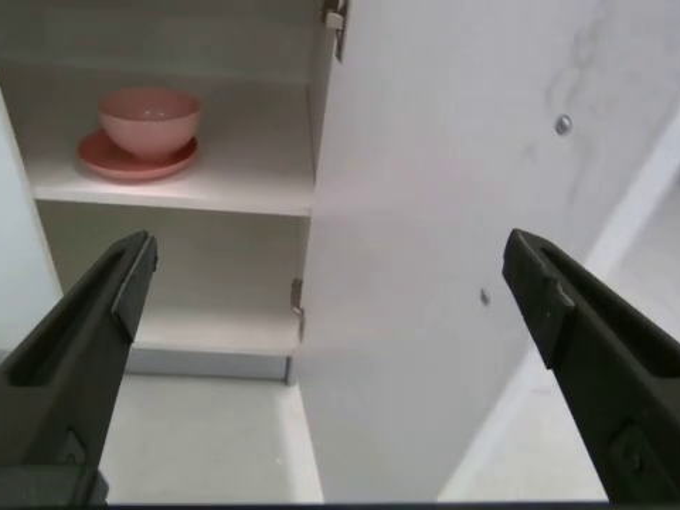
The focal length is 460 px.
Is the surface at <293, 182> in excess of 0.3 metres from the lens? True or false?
true
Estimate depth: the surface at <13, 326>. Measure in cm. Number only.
68.9
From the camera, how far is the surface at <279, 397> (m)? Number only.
0.851
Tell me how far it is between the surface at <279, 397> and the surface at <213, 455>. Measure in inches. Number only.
6.1
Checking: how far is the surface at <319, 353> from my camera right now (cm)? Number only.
64.4
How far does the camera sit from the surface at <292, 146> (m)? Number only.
0.757
